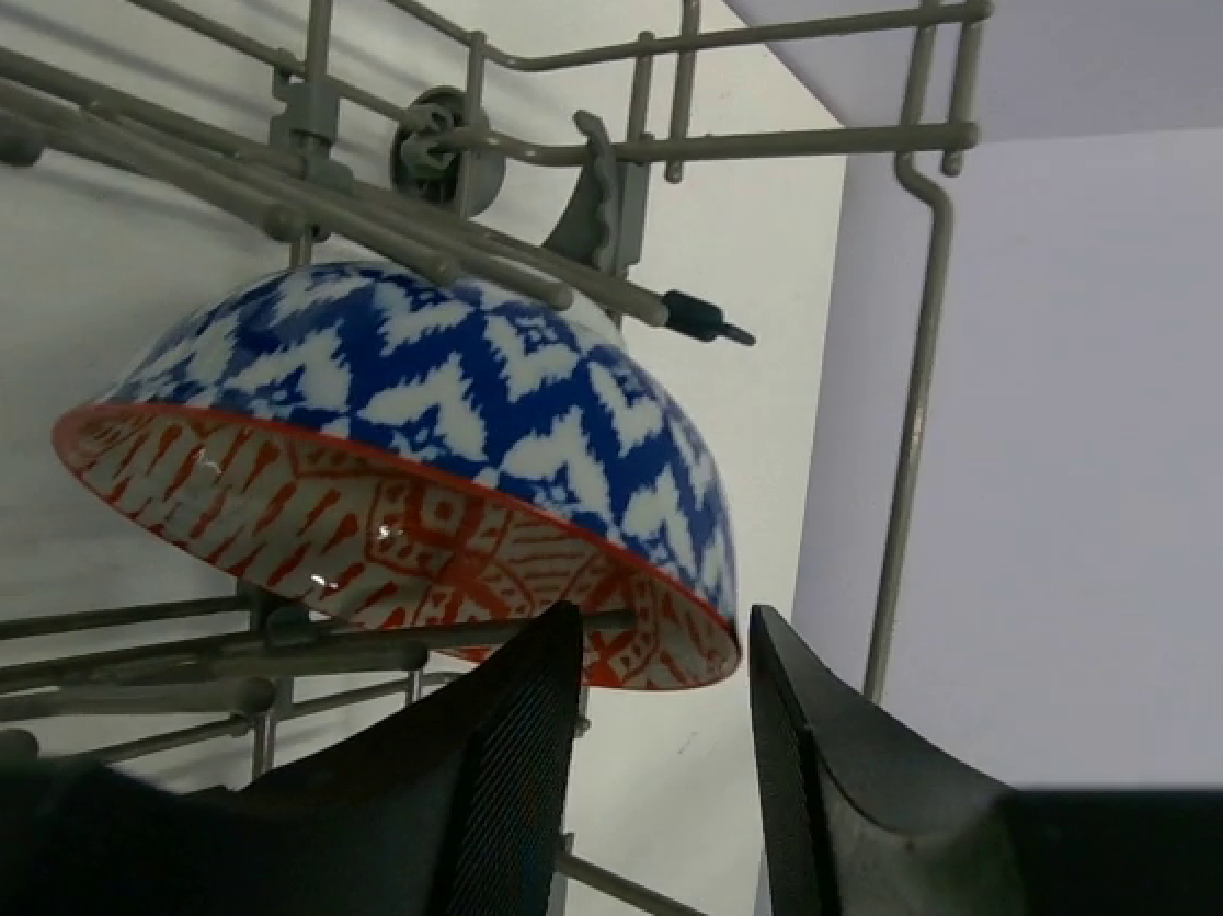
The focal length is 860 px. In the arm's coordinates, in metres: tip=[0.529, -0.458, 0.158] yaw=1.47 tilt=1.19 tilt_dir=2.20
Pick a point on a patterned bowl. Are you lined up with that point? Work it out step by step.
Patterned bowl: pixel (395, 450)
Going straight down, the gripper lands at: (329, 552)
Gap right in the picture ~ -0.051 m, after correcting for the viewing angle (in raw pixels, the point is right of the landing spot)
Gap up in the picture ~ 0.035 m
Picture right, in the arm's axes = (cos(yaw), sin(yaw)) = (cos(1.47), sin(1.47)) = (0.101, 0.995)
Picture up, in the arm's axes = (-sin(yaw), cos(yaw)) = (-0.995, 0.101)
Move = gap right * picture right + gap up * picture up = -0.051 * (0.101, 0.995) + 0.035 * (-0.995, 0.101) = (-0.040, -0.047) m
New position = tip + move = (0.529, -0.458) + (-0.040, -0.047) = (0.489, -0.505) m
Distance to move = sqrt((-0.040)**2 + (-0.047)**2) = 0.062 m
Lined up (within 0.02 m)? 0.062 >= 0.02, so no
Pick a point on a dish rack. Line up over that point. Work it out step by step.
Dish rack: pixel (603, 220)
Going straight down, the gripper lands at: (329, 552)
Gap right in the picture ~ 0.055 m
Gap up in the picture ~ 0.074 m
Picture right, in the arm's axes = (cos(yaw), sin(yaw)) = (cos(1.47), sin(1.47)) = (0.101, 0.995)
Picture up, in the arm's axes = (-sin(yaw), cos(yaw)) = (-0.995, 0.101)
Move = gap right * picture right + gap up * picture up = 0.055 * (0.101, 0.995) + 0.074 * (-0.995, 0.101) = (-0.068, 0.062) m
New position = tip + move = (0.529, -0.458) + (-0.068, 0.062) = (0.461, -0.396) m
Distance to move = sqrt((-0.068)**2 + 0.062**2) = 0.092 m
Lined up before moving (within 0.02 m)? 0.092 >= 0.02, so no
